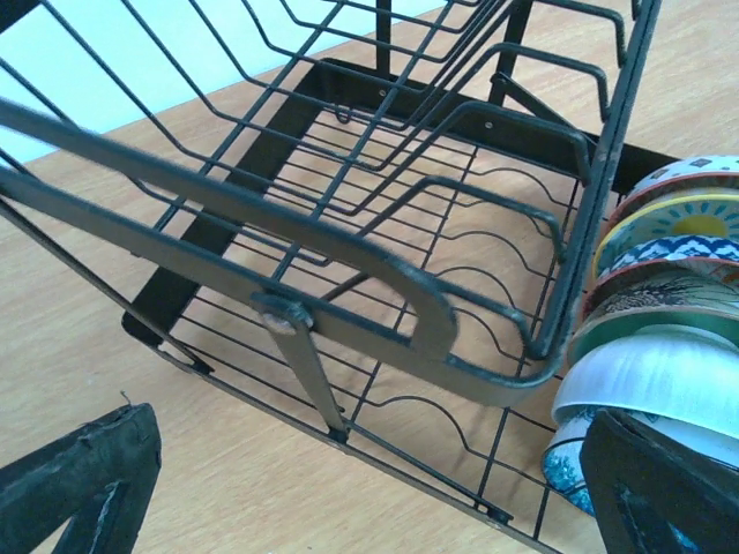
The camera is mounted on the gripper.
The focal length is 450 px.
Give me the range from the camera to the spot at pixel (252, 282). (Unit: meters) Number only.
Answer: 0.093
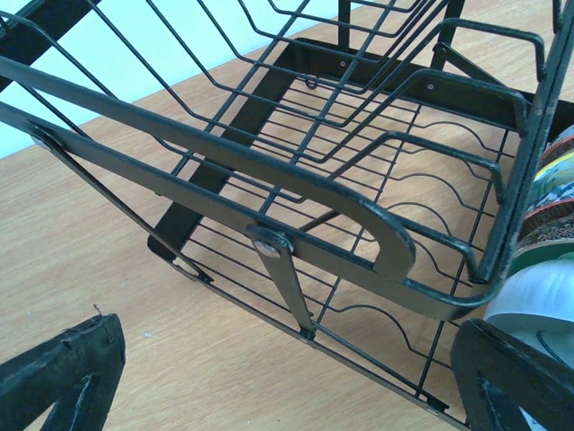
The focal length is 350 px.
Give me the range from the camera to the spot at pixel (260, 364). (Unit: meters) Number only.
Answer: 0.308
